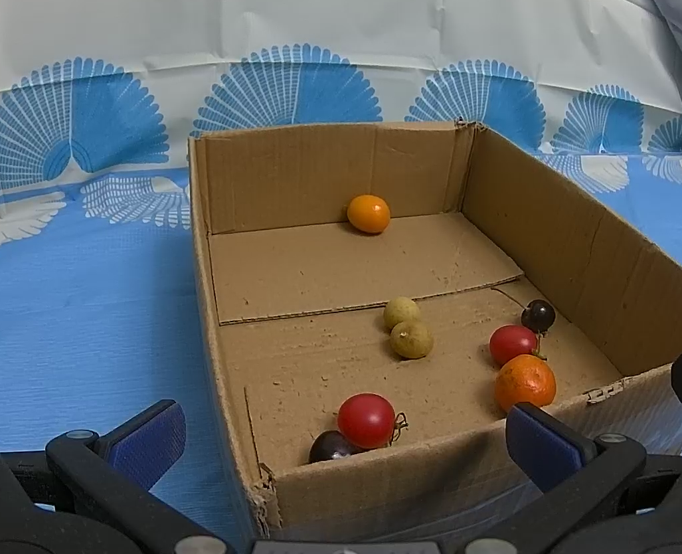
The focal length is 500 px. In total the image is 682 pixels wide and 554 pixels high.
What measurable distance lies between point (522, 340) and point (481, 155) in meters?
0.227

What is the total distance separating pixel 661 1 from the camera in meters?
0.740

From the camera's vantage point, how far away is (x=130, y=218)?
529 mm

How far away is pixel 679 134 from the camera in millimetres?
869

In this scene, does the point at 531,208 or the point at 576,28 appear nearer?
the point at 531,208

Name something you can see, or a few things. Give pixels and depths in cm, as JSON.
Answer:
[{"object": "small orange", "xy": [368, 214], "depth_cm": 46.2}, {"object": "open cardboard box", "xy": [615, 254], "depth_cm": 31.9}, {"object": "blue fan-patterned cloth", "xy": [31, 320], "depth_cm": 38.3}]

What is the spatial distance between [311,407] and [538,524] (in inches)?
9.85

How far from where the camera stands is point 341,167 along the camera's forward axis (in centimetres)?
45.9

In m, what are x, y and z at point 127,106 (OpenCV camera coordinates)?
(-0.270, -0.216, 0.561)

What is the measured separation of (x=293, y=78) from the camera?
619 millimetres

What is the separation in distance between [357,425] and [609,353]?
20.8cm

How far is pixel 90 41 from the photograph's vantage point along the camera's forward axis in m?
0.513

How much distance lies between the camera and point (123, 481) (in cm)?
7.5

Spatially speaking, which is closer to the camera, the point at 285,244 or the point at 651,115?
the point at 285,244

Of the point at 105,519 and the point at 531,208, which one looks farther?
the point at 531,208

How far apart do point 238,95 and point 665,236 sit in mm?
599

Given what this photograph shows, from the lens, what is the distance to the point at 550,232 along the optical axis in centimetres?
39.1

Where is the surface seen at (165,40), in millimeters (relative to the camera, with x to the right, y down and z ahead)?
(-222, -299, 546)
